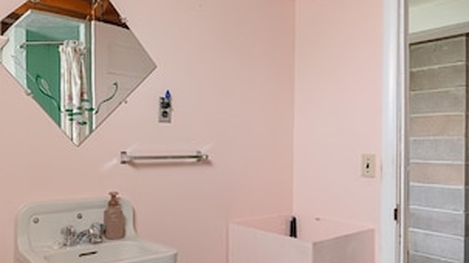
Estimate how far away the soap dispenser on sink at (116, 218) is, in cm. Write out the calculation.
Edge pixels: (114, 191), (114, 240)
Actual span ≈ 19.7 cm
Apparent span = 240 − 191 = 49 px
Focal length ≈ 420 px
Distance from the camera = focal length × actual span ÷ apparent span = 420 × 19.7 ÷ 49 = 168.9 cm
